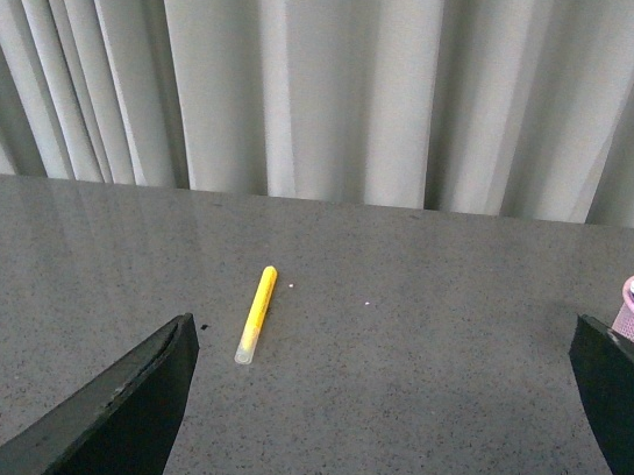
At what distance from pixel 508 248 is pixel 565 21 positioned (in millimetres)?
293

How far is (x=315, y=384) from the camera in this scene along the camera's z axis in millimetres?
399

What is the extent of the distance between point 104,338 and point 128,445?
0.41 metres

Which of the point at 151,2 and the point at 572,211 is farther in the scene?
the point at 572,211

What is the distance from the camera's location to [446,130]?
0.65 metres

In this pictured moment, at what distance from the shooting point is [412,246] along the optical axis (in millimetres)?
592

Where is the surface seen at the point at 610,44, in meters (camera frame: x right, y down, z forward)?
(0.348, -0.229, 0.531)

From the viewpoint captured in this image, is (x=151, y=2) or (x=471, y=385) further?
(x=151, y=2)

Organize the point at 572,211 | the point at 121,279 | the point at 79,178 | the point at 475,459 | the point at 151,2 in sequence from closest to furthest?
1. the point at 475,459
2. the point at 121,279
3. the point at 151,2
4. the point at 572,211
5. the point at 79,178

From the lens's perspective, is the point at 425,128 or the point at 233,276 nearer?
the point at 233,276

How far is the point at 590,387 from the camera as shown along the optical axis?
90 mm

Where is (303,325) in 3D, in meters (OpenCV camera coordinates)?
(-0.013, 0.087, 0.462)

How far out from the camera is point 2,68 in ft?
2.18

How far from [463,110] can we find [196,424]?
49.9 cm

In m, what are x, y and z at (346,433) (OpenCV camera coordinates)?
(0.023, 0.152, 0.359)

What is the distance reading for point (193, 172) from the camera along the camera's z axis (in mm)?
693

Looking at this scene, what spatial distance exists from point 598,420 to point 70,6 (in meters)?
0.66

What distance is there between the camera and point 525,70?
21.95 inches

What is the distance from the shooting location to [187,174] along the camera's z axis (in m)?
0.74

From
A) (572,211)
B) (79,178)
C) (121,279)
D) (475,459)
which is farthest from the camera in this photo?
(79,178)

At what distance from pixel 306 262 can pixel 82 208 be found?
1.111ft

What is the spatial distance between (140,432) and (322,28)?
1.858 ft

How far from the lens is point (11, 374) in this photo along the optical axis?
40.6 cm
